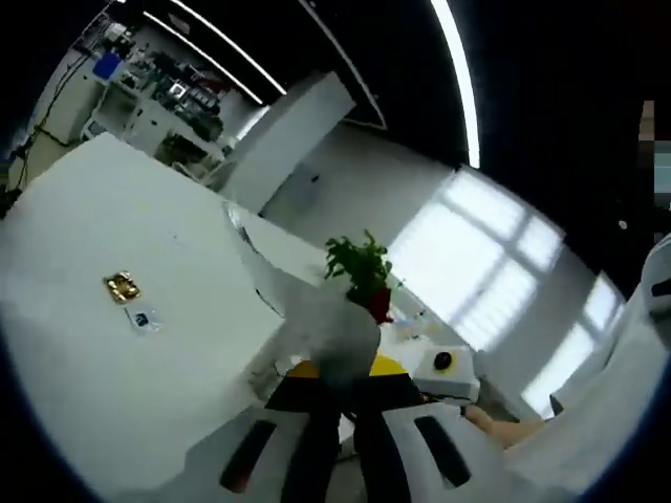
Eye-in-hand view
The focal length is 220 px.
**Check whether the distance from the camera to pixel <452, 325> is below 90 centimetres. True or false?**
false

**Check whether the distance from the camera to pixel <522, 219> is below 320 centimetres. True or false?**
true

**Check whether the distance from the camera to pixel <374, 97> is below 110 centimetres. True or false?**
false

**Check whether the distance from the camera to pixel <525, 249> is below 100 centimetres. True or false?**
false

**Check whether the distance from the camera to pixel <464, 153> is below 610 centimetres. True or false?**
true

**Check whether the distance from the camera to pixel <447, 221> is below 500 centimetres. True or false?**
true

